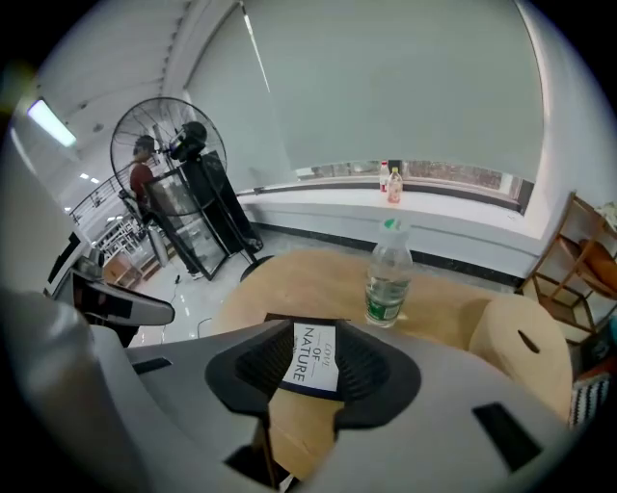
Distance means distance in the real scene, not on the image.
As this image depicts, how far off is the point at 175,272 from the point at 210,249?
45.68 inches

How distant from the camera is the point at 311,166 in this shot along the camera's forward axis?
1224 mm

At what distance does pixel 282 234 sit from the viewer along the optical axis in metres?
1.86

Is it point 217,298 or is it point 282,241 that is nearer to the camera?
point 217,298

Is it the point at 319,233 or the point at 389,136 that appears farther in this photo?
the point at 319,233

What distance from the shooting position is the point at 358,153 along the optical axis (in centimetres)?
93.3

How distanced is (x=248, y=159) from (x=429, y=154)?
1.95m

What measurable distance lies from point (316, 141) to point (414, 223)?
0.97 metres

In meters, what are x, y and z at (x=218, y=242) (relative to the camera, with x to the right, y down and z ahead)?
(-1.146, -0.062, 1.654)

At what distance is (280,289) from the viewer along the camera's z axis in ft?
1.44

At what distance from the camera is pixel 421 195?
861 mm

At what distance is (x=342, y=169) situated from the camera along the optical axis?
1.26 m

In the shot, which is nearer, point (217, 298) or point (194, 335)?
point (194, 335)

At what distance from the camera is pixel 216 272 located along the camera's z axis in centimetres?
162.0

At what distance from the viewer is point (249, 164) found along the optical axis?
68.41 inches

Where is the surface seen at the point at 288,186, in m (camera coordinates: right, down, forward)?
(-0.265, -0.758, 1.730)

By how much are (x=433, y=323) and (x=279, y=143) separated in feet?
5.54
